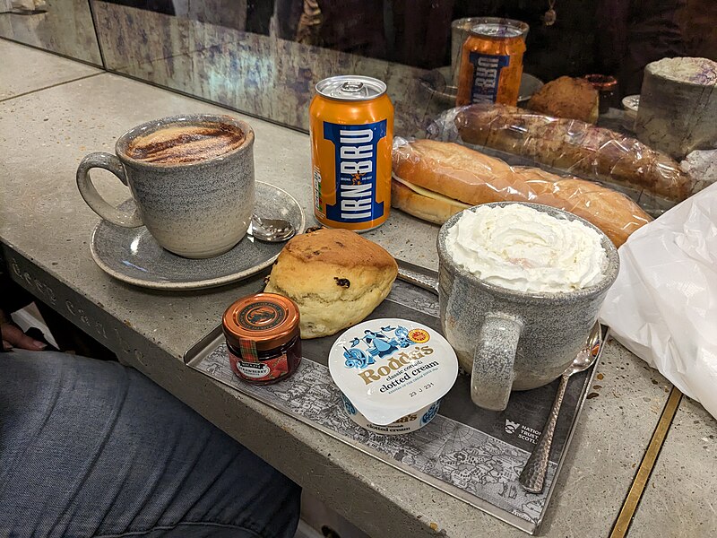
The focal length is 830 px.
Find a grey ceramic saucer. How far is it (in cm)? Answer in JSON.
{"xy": [189, 273], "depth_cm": 60.8}
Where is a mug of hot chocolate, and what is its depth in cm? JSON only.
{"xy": [519, 293], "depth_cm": 46.7}
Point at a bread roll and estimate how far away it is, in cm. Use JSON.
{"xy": [499, 185], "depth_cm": 66.1}
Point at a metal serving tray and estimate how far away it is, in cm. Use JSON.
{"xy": [443, 442], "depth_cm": 49.5}
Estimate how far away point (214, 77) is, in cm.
94.9
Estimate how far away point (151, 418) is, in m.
0.62
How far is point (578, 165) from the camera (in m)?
0.69
